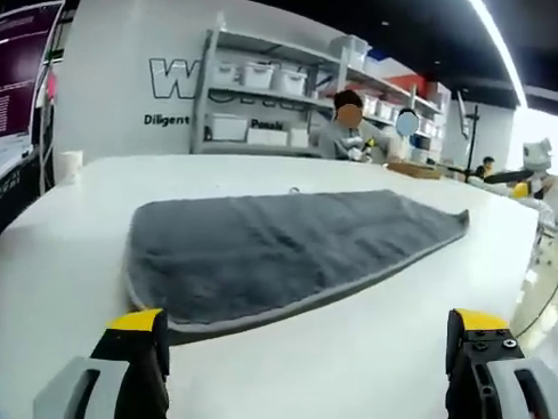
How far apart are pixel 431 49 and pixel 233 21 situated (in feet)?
10.216

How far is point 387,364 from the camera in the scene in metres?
0.144

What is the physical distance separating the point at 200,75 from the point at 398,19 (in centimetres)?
267.0

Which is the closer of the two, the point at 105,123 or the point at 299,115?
the point at 105,123

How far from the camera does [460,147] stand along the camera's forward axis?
4.309m

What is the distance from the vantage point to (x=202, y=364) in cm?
13.9

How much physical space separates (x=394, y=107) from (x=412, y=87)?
588mm

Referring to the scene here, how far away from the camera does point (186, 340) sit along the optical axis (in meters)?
0.157

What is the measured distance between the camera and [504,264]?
286mm

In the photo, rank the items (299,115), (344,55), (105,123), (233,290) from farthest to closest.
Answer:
(299,115), (344,55), (105,123), (233,290)

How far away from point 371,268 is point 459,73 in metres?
5.225

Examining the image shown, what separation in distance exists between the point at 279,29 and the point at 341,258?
3195 mm

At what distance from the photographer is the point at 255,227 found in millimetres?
361

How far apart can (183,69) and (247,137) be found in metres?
1.115

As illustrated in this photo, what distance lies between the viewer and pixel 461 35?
2022mm

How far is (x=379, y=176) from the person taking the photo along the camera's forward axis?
1067 mm

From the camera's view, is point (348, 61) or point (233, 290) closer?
point (233, 290)

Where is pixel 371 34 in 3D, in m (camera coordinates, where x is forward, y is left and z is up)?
(2.785, -1.327, 2.683)

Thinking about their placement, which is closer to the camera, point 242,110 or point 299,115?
point 242,110

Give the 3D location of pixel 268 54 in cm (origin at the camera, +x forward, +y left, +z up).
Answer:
(247.6, 17.2, 185.4)

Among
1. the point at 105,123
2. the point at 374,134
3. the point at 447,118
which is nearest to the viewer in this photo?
the point at 374,134

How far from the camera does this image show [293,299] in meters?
0.212

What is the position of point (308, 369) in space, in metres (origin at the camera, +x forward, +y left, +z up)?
(0.144, -0.018, -0.114)
